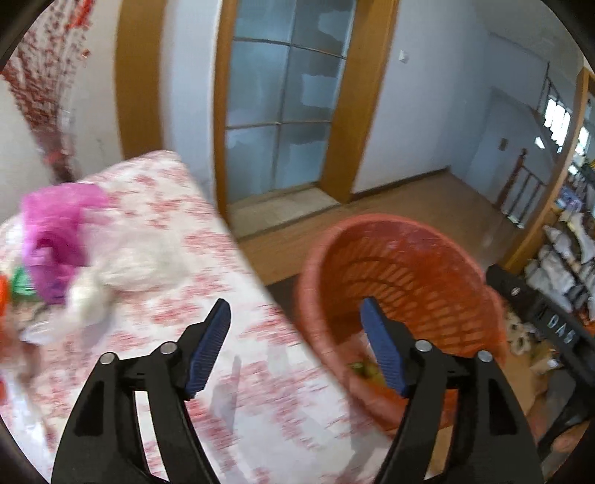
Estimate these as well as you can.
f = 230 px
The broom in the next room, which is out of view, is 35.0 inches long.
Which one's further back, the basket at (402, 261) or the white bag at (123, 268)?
the basket

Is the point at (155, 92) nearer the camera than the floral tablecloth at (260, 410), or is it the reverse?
the floral tablecloth at (260, 410)

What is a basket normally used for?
A basket is normally used for holding or carrying things.

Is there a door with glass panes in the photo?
Yes, there is a door with glass panes in the background.

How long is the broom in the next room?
The broom in the next room is 35.0 inches long.

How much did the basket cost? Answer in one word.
Unknown

